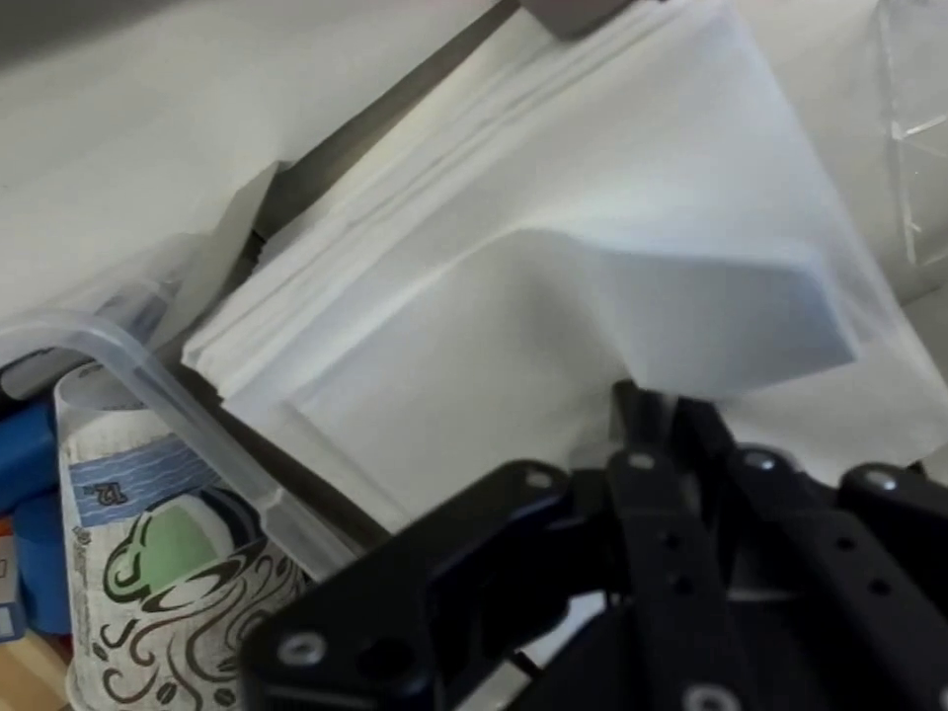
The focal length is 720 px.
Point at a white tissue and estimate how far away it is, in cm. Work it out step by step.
Location: (727, 305)
Endpoints: (307, 468), (829, 176)
Apparent size = √((829 − 307)² + (468 − 176)²) = 598 px
True size ≈ 12.8 cm
Depth = focal length × true size / apparent size = 720 × 12.8 / 598 = 15.4 cm
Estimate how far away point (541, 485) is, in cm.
11.8
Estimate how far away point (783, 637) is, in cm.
8.9
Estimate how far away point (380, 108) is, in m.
0.24
